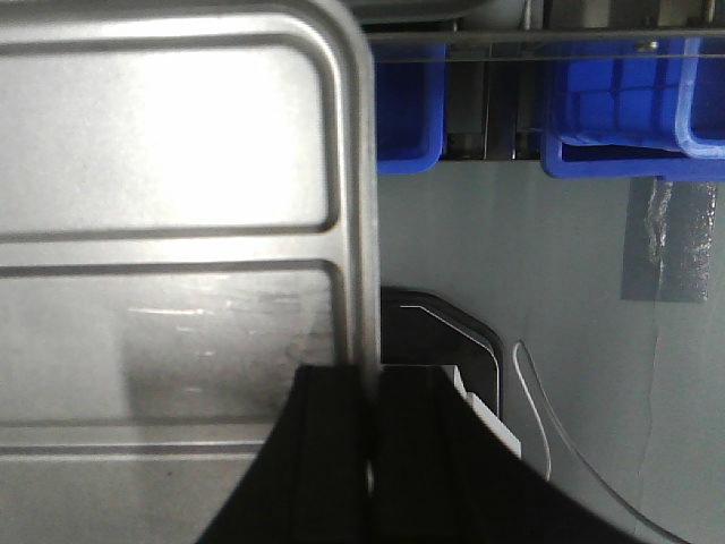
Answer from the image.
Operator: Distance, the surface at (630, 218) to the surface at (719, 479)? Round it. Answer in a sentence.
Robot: Measured in 3D, the distance from the surface at (630, 218) to the surface at (719, 479) is 45 cm.
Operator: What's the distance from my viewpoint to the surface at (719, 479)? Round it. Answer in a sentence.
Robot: The surface at (719, 479) lies at roughly 78 cm from the camera.
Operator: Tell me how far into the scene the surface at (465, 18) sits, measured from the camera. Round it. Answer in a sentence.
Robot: The camera sees the surface at (465, 18) at a depth of 26 cm.
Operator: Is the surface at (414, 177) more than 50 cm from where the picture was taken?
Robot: yes
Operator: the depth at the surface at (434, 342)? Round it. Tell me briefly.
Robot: The depth at the surface at (434, 342) is 97 cm.
